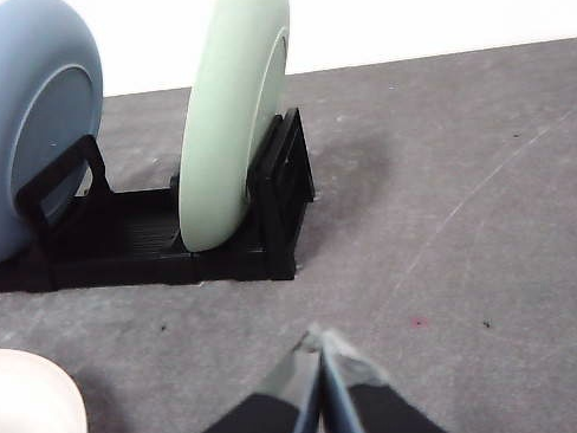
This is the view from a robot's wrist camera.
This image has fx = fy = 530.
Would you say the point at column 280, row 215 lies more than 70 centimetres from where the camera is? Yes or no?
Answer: no
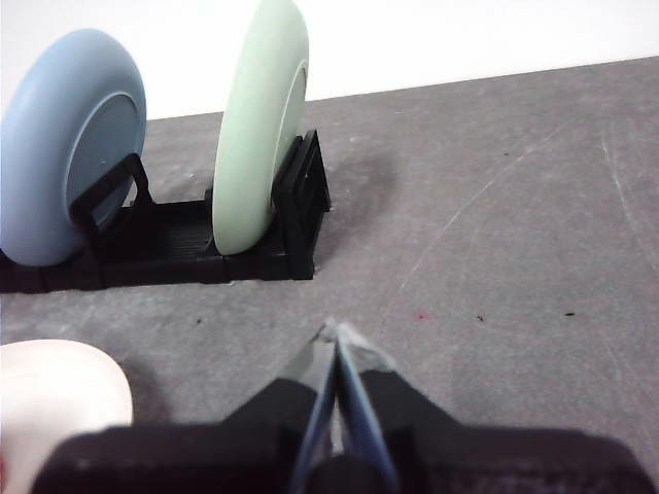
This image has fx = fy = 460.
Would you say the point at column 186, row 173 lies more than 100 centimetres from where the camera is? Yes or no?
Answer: no
